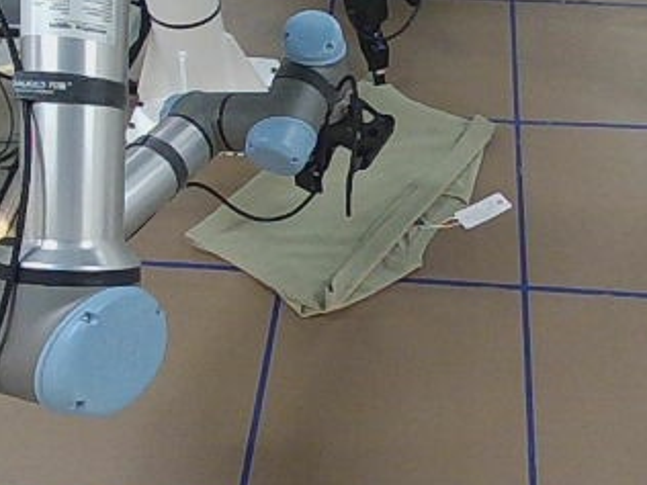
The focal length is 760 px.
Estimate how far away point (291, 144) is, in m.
0.886
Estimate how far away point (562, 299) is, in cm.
122.4
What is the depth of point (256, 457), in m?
1.063
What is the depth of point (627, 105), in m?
1.494
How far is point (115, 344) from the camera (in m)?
0.634
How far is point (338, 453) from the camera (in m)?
1.068
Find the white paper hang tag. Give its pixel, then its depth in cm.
(484, 209), 133.0 cm
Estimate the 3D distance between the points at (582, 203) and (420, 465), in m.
0.579
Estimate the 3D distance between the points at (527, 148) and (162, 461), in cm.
85.1
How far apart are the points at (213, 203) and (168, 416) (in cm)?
41.6
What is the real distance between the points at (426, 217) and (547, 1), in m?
0.715
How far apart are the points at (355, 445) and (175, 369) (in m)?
0.302
